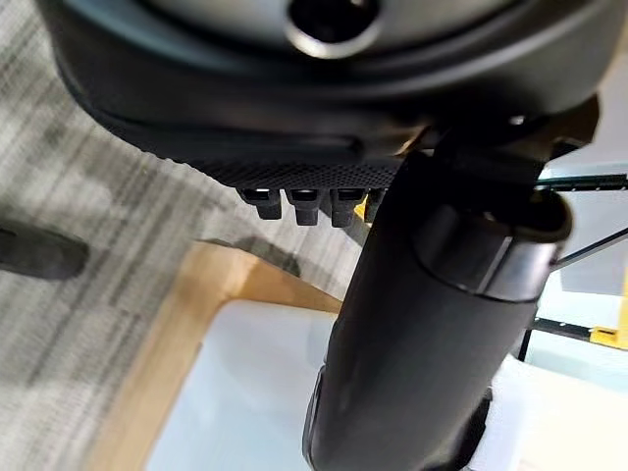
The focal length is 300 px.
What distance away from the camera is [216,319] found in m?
0.430

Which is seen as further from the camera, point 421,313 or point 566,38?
point 421,313

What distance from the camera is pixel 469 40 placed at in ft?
0.132

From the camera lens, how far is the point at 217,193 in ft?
1.771

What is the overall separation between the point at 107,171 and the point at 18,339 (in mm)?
257

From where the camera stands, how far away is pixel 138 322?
48.4 cm

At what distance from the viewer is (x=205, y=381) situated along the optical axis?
0.391 metres

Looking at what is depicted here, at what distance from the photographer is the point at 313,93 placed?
49mm

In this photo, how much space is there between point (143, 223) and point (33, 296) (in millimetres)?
167

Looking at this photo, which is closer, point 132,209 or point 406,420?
point 406,420

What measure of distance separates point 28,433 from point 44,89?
0.477m

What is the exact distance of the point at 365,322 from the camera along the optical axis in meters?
0.076

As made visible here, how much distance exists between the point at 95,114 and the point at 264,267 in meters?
0.406

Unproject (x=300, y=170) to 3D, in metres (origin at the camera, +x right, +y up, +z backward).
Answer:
(-0.008, 0.022, -0.085)

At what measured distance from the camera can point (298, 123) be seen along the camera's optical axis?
0.180 feet

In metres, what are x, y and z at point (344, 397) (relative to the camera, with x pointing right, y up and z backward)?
(0.005, -0.043, -0.087)

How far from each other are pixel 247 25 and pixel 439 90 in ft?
0.097

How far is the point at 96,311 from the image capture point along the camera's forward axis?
17.76 inches

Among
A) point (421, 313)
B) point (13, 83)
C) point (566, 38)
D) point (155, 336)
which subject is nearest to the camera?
point (566, 38)

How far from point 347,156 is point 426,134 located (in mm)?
16

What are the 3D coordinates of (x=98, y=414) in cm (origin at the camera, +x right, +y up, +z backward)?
(-35.9, -25.8, -46.8)

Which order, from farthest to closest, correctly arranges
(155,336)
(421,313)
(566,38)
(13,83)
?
(155,336)
(13,83)
(421,313)
(566,38)

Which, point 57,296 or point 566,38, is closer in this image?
point 566,38
